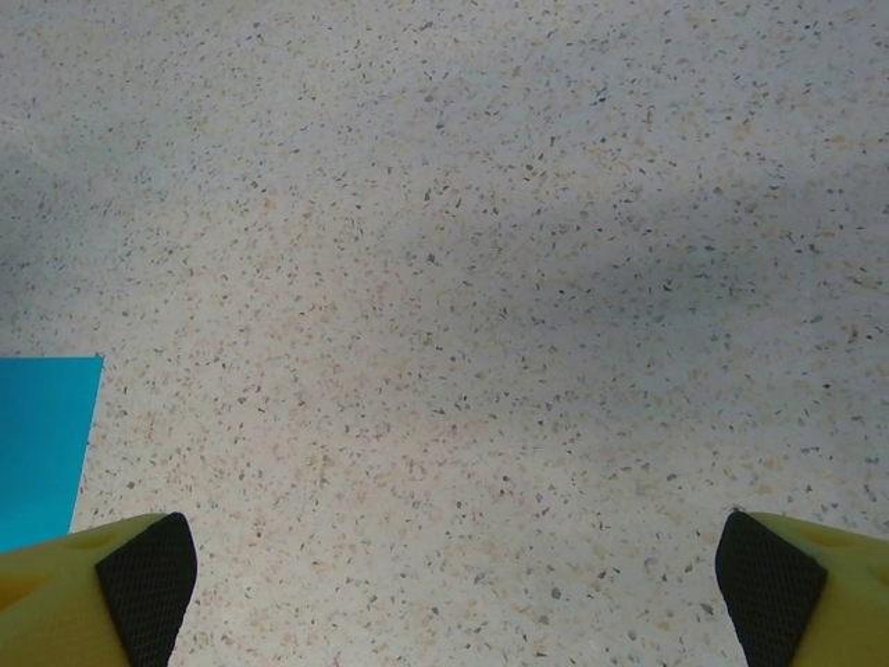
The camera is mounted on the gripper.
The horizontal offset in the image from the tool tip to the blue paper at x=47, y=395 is 22 cm to the left.
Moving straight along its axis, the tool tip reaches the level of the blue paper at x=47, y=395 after 18 cm.
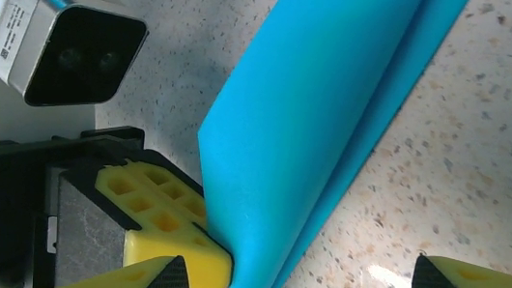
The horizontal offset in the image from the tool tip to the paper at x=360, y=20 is 2 cm to the right.
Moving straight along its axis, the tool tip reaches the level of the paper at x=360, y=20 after 5 cm.
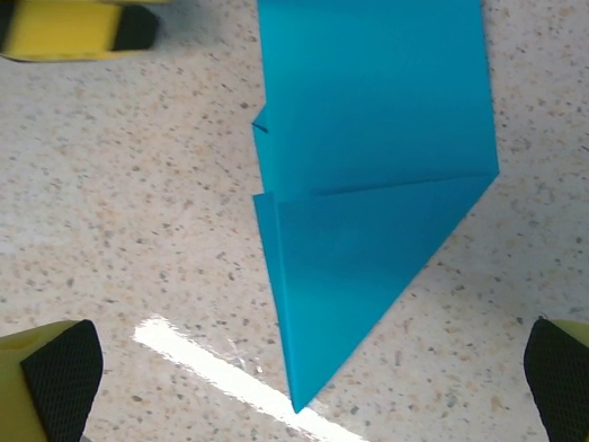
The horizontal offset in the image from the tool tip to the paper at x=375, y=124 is 3 cm to the right.
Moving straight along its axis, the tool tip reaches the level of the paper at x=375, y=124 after 12 cm.
